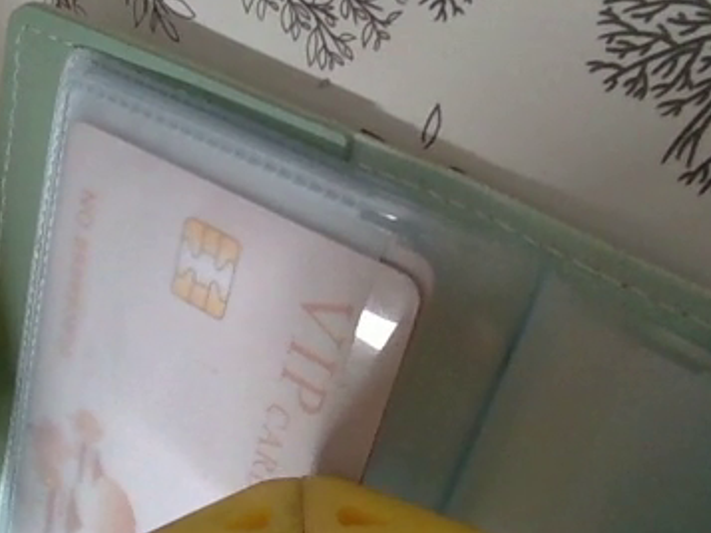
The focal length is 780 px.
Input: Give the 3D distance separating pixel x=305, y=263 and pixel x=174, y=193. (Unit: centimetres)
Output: 2.1 cm.
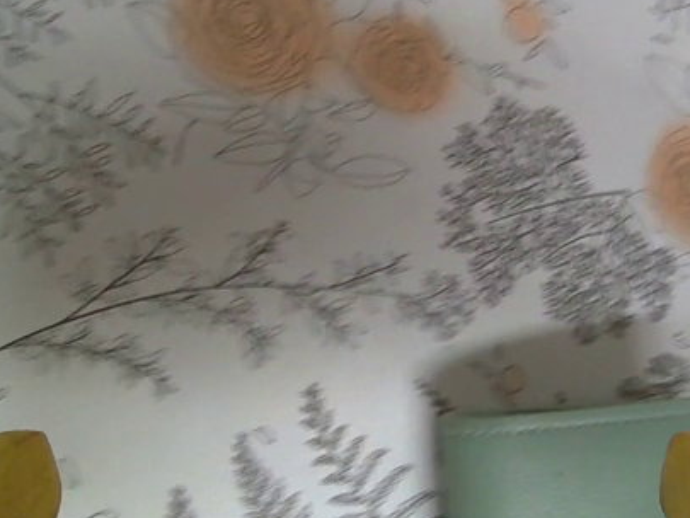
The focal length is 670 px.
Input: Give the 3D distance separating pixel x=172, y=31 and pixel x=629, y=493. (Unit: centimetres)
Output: 15.5 cm.
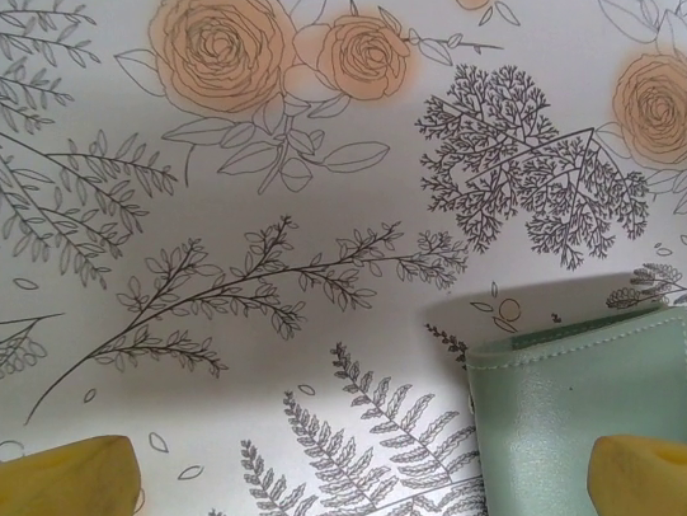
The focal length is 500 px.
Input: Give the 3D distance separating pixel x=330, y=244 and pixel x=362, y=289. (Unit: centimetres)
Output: 1.6 cm.
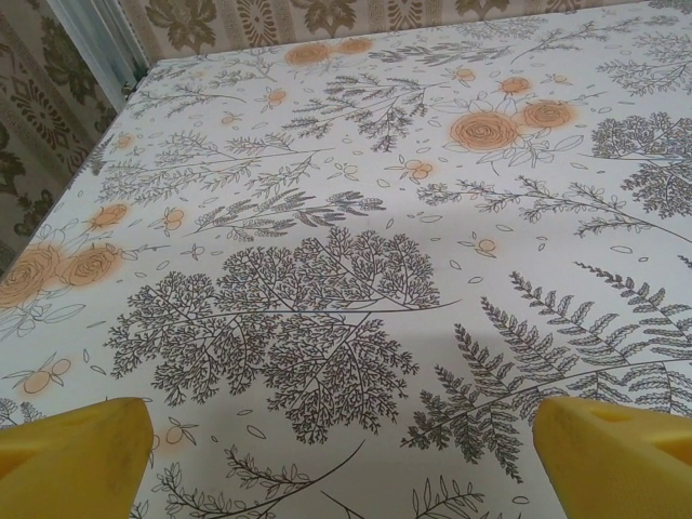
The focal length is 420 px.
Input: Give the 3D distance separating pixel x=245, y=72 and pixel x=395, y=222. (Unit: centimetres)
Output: 22.1 cm.
